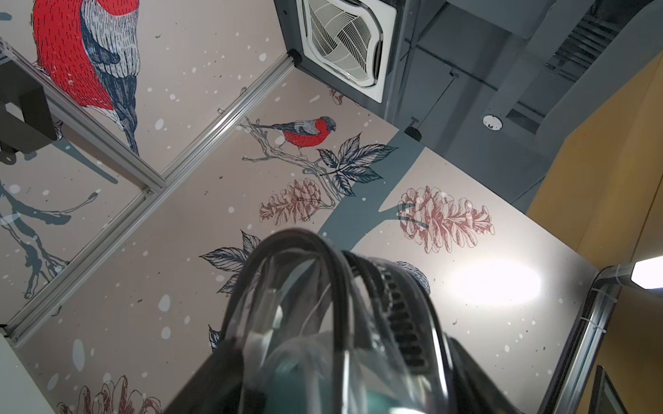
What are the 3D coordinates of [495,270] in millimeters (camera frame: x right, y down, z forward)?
(391, 138, 763)

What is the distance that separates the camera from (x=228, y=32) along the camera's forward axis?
769 millimetres

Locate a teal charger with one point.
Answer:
(327, 409)

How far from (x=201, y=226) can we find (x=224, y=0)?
20.67 inches

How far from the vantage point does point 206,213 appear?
84.4 centimetres

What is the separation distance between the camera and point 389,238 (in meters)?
0.794

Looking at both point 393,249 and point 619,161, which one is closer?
point 393,249

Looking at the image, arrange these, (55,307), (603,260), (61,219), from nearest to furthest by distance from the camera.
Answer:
(61,219) → (55,307) → (603,260)

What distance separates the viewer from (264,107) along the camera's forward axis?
94.2 cm

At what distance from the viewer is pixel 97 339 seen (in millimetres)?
765

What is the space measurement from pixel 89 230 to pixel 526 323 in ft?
3.435

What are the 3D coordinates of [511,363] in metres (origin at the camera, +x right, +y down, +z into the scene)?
(0.390, 0.313, 0.711)

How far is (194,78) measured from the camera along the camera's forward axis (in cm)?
76.8

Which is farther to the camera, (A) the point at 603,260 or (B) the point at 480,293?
(A) the point at 603,260

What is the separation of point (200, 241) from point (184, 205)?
110mm

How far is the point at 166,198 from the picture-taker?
0.864 m

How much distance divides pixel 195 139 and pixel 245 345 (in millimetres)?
899

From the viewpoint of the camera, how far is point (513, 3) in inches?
67.34
